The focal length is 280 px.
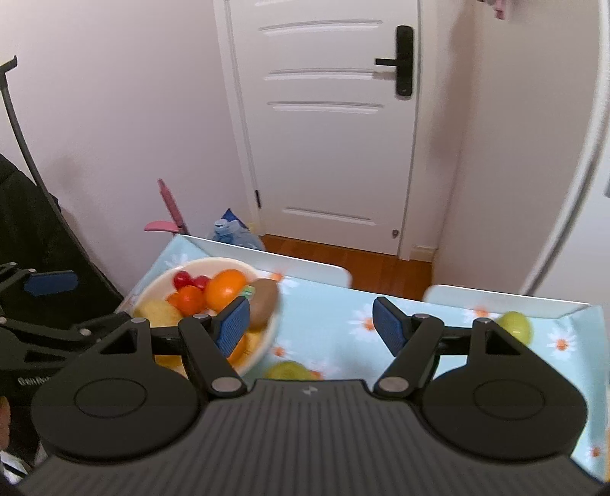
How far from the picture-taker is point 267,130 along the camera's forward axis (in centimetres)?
123.3

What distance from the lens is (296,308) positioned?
1.185 ft

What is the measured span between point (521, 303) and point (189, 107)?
116.3cm

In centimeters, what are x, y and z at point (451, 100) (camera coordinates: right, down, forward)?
(53.3, -50.6, 88.1)

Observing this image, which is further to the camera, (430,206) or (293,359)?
(430,206)

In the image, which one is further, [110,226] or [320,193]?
[320,193]

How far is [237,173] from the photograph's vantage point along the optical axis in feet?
4.549

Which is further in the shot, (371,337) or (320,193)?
(320,193)

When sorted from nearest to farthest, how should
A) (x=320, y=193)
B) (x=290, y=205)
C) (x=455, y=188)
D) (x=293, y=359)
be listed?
(x=293, y=359) → (x=455, y=188) → (x=320, y=193) → (x=290, y=205)

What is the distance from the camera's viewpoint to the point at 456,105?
883 millimetres

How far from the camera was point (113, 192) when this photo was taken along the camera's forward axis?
0.721 metres

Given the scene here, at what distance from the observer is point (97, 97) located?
0.571m

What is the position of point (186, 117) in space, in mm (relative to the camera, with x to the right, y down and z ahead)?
(-470, -458, 959)

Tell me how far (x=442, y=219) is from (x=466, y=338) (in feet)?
4.214

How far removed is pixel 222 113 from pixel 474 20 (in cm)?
110.4

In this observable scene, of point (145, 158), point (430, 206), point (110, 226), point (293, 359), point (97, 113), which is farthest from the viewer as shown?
point (430, 206)

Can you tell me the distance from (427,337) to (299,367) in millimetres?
205

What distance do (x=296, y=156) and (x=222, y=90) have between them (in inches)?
18.29

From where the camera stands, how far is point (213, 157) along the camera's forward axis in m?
1.180

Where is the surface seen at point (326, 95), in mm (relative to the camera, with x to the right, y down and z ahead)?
(71, -567, 1050)

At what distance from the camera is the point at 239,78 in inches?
43.32

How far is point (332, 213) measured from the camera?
1422 millimetres

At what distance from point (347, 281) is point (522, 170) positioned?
1.286 feet
